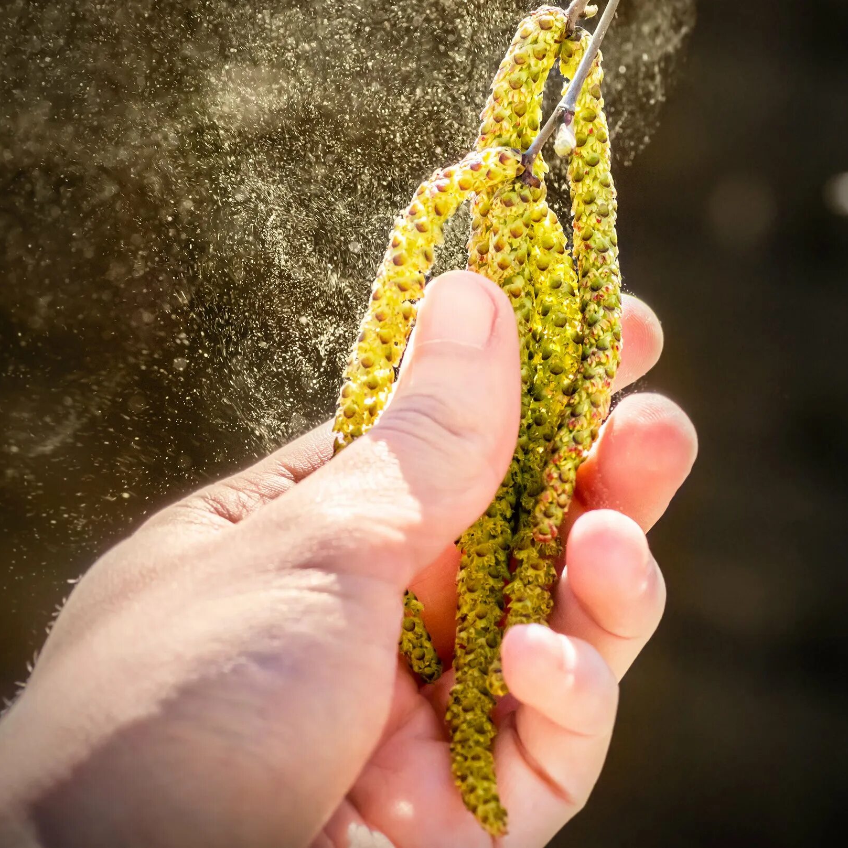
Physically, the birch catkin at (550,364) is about 13.0 cm in length.
